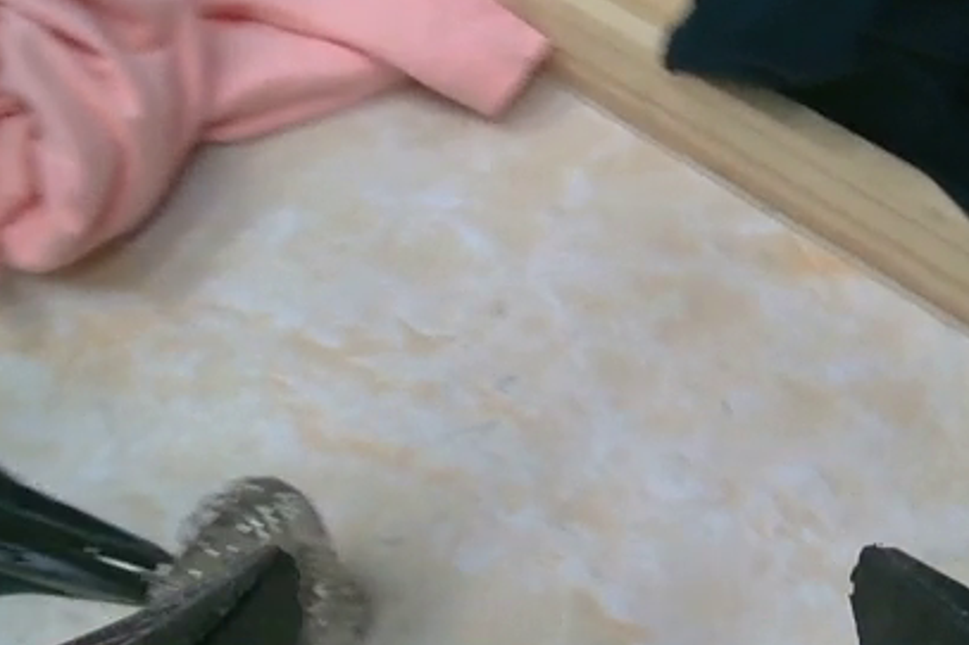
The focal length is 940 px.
gap between jaw tips and the pink cloth @ (70, 34) in millimeters?
=> 355 mm.
